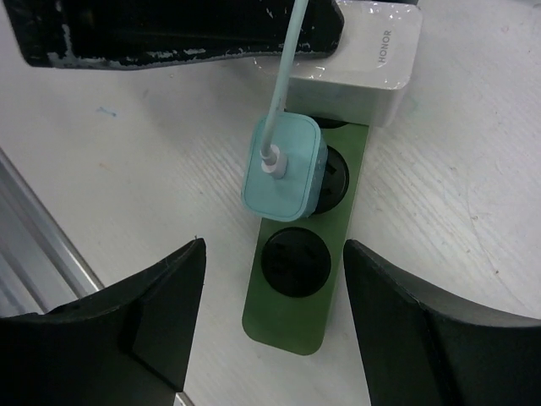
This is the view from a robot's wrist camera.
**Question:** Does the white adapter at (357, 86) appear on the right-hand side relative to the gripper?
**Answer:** Yes

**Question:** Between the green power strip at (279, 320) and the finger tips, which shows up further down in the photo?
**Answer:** The green power strip at (279, 320)

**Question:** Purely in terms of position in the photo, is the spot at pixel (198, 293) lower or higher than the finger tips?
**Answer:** Lower

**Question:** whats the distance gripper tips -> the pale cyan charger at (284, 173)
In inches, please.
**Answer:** 1.4 inches

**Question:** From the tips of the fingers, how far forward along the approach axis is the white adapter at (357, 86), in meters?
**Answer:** 0.022 meters

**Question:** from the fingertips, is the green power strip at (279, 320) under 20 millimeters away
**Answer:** No

